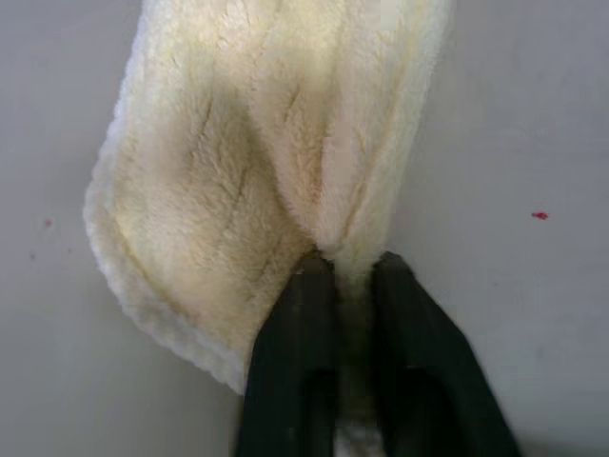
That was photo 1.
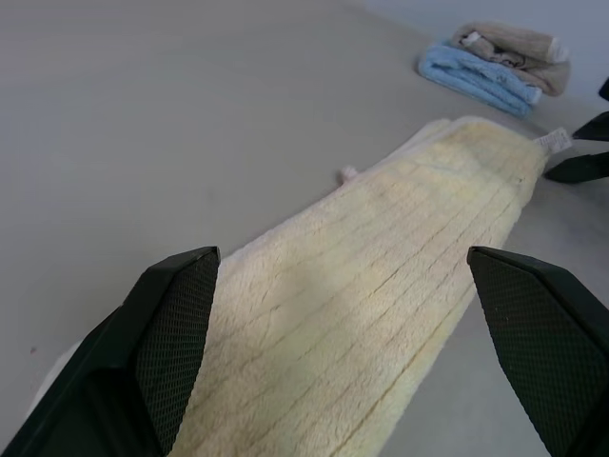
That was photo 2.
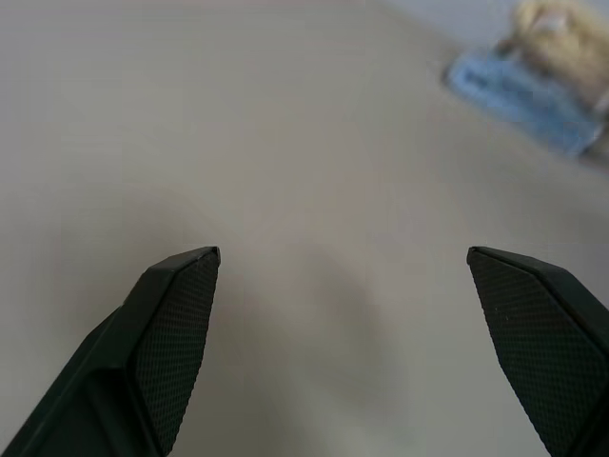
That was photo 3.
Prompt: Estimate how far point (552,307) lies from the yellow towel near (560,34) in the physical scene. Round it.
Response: approximately 0.47 m

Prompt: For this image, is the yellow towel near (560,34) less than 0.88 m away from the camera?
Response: yep

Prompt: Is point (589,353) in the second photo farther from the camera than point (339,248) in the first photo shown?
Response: nope

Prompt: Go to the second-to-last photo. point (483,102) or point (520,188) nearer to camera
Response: point (520,188)

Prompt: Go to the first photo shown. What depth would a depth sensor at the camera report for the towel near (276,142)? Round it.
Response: approximately 0.10 m

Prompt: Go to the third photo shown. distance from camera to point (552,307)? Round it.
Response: approximately 0.07 m

